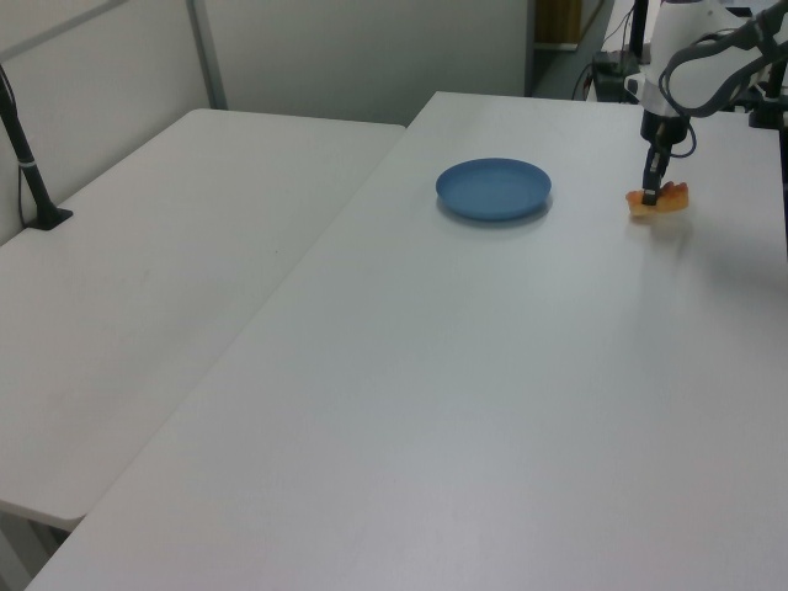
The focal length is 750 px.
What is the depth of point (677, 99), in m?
1.075
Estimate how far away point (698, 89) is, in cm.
104.4
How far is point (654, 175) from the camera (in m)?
1.252
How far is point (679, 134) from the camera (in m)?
1.231
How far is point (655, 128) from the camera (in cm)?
123.0
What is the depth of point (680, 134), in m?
1.232
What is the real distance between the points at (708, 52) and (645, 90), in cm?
18.7
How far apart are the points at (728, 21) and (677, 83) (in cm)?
13.3
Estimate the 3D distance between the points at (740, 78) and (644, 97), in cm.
21.9
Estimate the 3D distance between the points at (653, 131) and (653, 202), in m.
0.147
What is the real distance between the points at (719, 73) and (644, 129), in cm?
23.3
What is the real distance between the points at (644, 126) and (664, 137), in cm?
3.8
